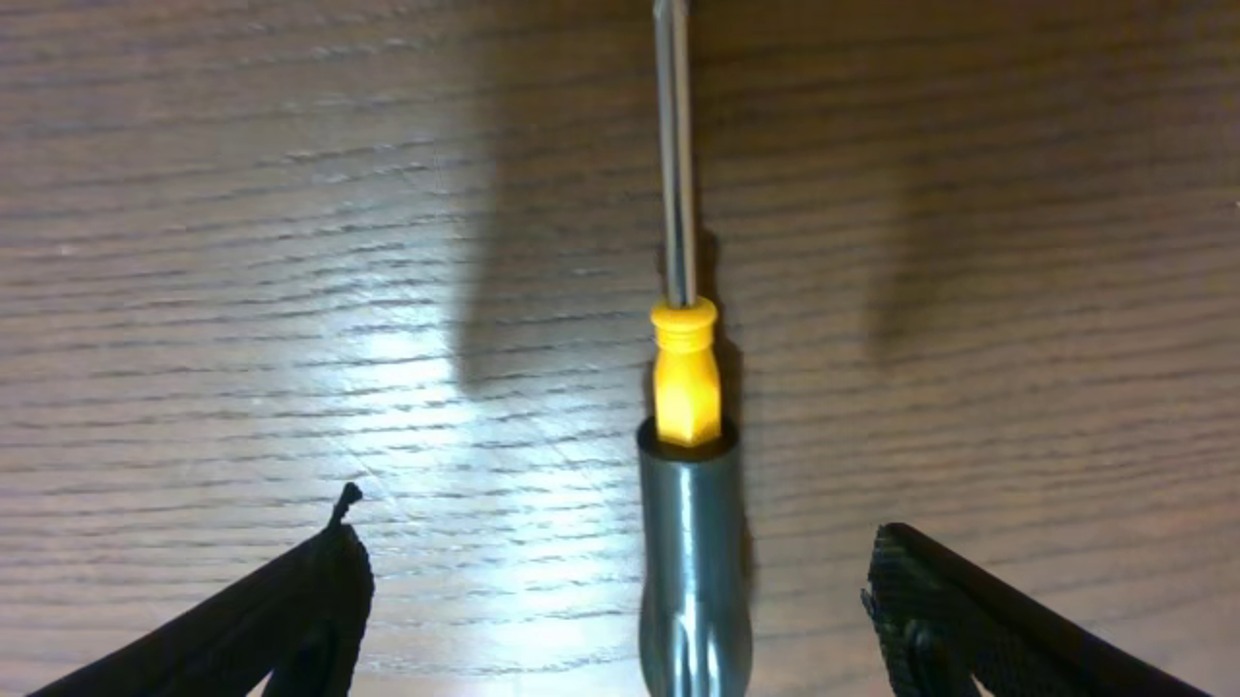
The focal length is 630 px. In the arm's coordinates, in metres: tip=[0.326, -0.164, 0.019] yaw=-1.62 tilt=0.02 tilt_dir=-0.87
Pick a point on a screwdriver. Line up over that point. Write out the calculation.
Screwdriver: at (694, 597)
Spot straight below the gripper: (612, 454)
Gap right in the image: about 0.015 m
Gap up in the image: about -0.020 m
Image right, in the arm's axes = (cos(yaw), sin(yaw)) = (cos(-1.62), sin(-1.62)) = (-0.049, -0.999)
Image up, in the arm's axes = (-sin(yaw), cos(yaw)) = (0.999, -0.049)
Move = gap right * image right + gap up * image up = 0.015 * (-0.049, -0.999) + (-0.020) * (0.999, -0.049) = (-0.021, -0.014) m
Goal = tip + move = (0.326, -0.164) + (-0.021, -0.014) = (0.305, -0.178) m
Length of the move = sqrt((-0.021)^2 + (-0.014)^2) = 0.025 m
Lined up to begin with (within 0.02 m)? 0.025 >= 0.02, so no
